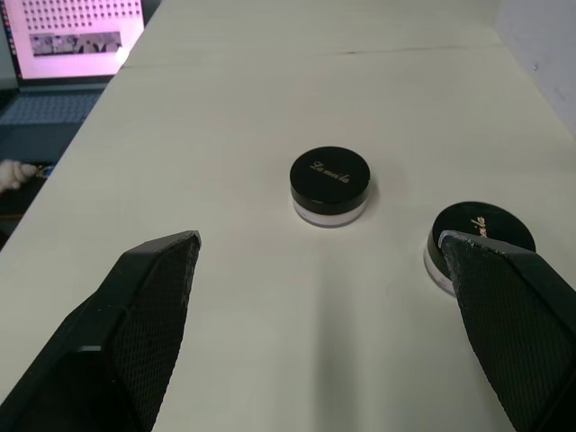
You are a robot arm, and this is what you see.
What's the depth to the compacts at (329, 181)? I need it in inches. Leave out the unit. 9.0
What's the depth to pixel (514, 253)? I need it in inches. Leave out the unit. 2.9
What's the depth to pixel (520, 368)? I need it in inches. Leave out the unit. 2.6
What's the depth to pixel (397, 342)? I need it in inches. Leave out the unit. 7.1
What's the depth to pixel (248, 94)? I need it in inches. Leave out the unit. 13.8
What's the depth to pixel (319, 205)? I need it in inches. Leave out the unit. 8.7
